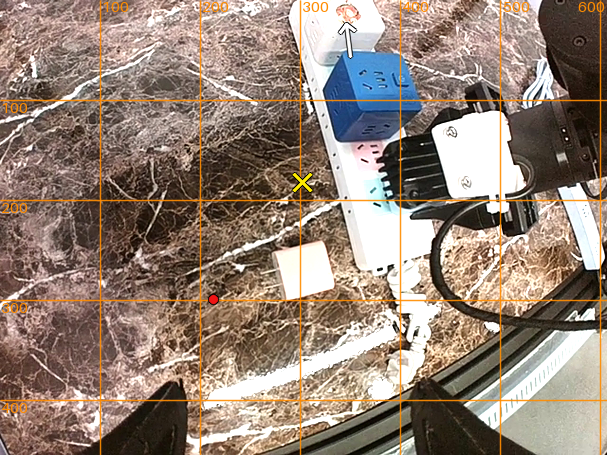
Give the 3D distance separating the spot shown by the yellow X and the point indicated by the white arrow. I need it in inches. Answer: Just about 5.9 inches.
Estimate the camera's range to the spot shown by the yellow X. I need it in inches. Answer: Roughly 11.9 inches from the viewpoint.
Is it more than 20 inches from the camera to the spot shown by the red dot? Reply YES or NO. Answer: NO
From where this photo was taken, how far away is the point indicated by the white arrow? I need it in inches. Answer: Depth: 9.4 inches.
